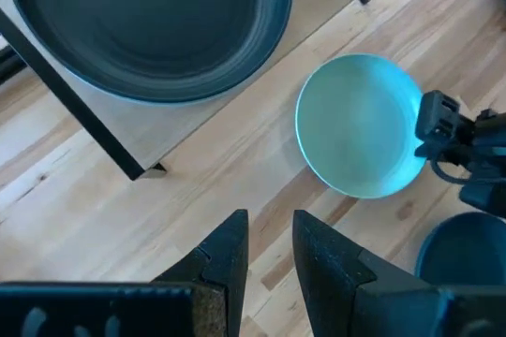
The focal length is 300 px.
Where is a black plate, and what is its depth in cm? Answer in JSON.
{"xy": [157, 51], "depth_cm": 22.1}
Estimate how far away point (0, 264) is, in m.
0.337
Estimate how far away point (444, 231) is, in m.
0.444
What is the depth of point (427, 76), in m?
0.478
